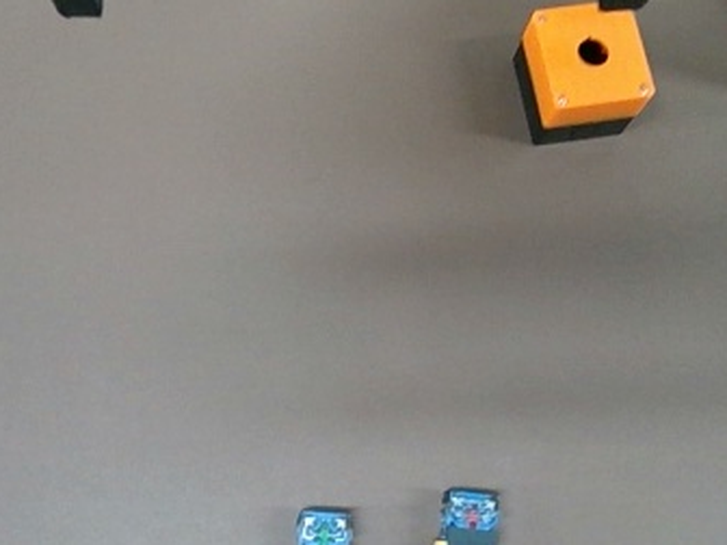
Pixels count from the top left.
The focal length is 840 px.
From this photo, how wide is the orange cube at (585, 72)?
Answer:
90 millimetres or so.
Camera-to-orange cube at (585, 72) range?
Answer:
Somewhere near 586 millimetres.
